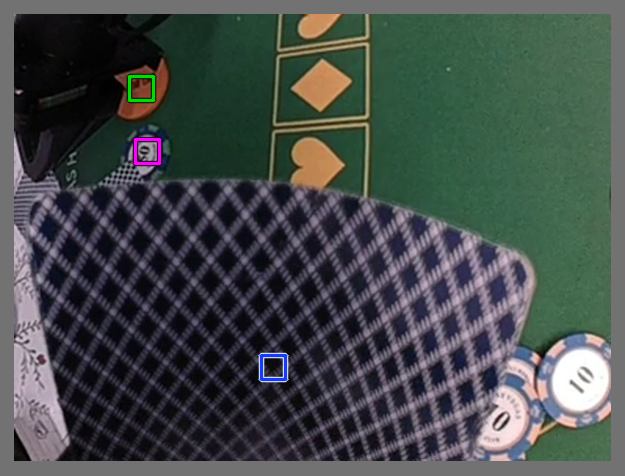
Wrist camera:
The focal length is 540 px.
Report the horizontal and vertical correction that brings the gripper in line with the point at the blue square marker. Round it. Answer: right by 0 cm, up by 4 cm
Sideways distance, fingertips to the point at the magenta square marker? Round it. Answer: left by 6 cm
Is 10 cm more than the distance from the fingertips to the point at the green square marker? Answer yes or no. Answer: no
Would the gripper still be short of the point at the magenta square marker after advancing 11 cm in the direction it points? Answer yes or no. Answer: yes
